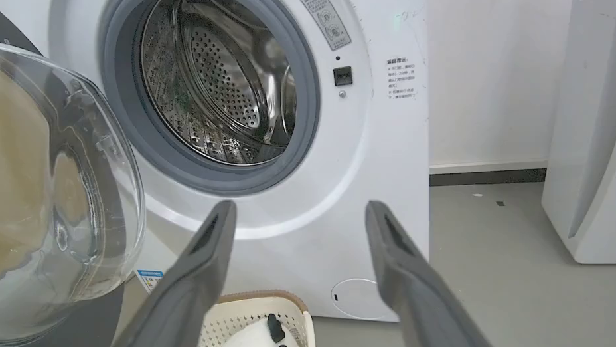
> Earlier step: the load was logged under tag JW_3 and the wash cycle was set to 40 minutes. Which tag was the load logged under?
JW_3
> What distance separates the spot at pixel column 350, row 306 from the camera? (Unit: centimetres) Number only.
60.5
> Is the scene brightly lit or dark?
The scene is brightly and fairly evenly lit.
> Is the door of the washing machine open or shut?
Open
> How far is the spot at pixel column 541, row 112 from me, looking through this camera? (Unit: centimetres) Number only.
84.5
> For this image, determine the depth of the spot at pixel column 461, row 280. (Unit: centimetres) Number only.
70.1
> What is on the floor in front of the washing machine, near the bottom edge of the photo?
A basket
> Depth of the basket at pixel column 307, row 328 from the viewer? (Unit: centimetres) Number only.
47.2
